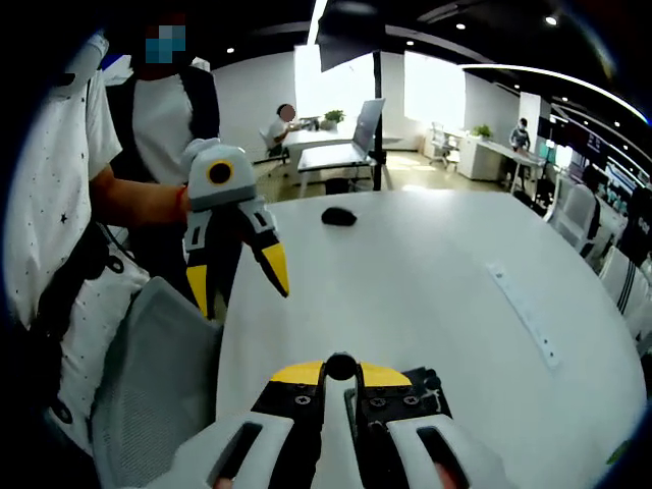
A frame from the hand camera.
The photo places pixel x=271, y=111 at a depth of 324 centimeters.
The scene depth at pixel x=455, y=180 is 305 centimeters.
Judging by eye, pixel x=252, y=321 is 36 centimeters from the camera.
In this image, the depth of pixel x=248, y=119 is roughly 326 centimeters.
